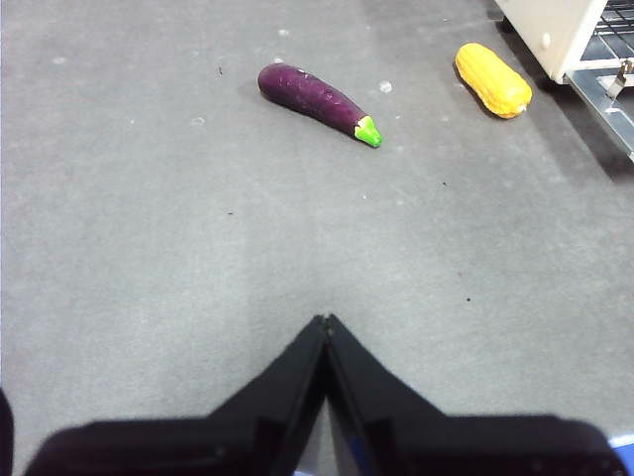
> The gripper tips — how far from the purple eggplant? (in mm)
435
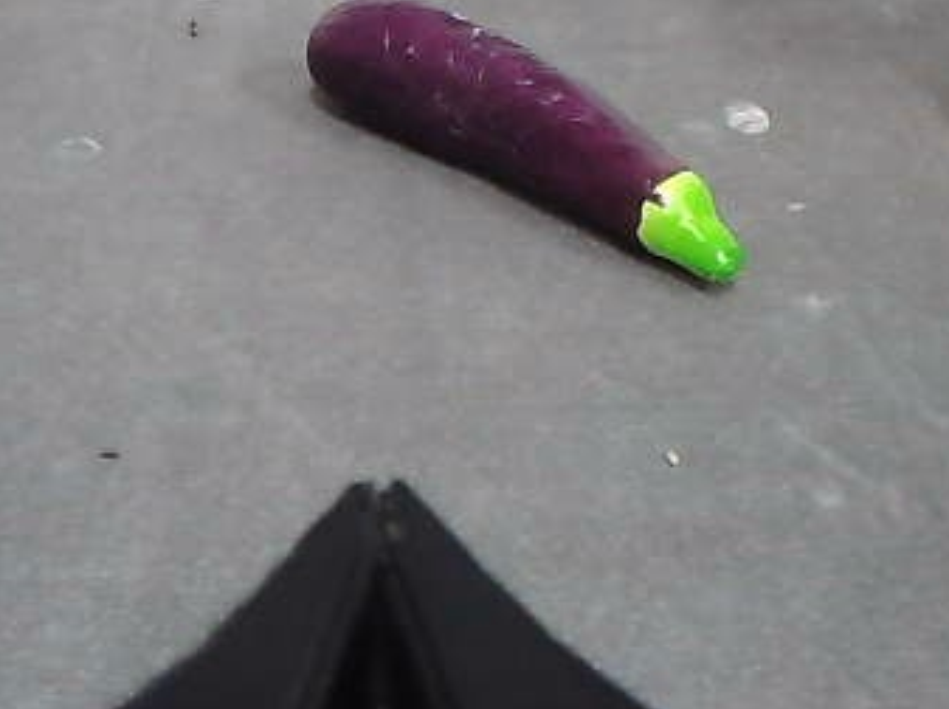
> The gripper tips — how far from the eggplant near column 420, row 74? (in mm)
298
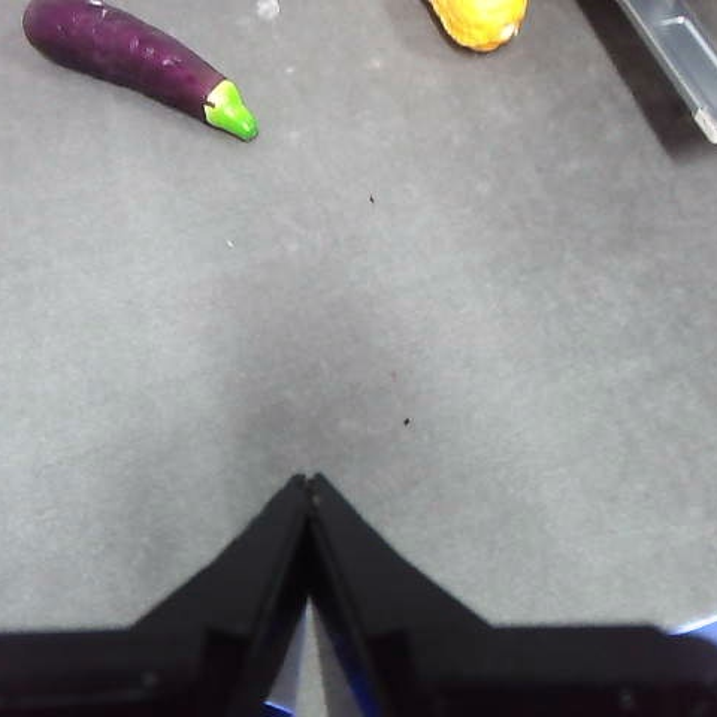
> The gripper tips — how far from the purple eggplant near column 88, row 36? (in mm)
384
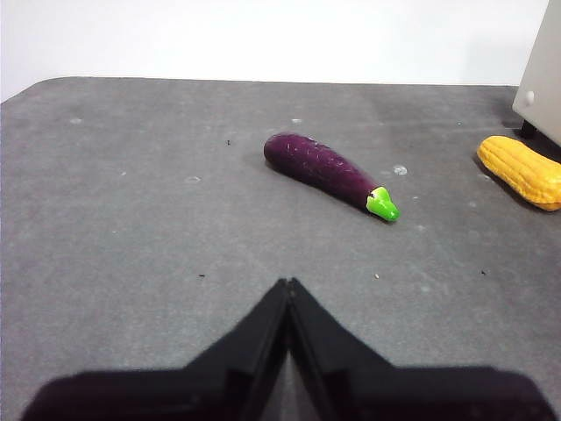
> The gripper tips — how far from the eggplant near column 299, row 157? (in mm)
296
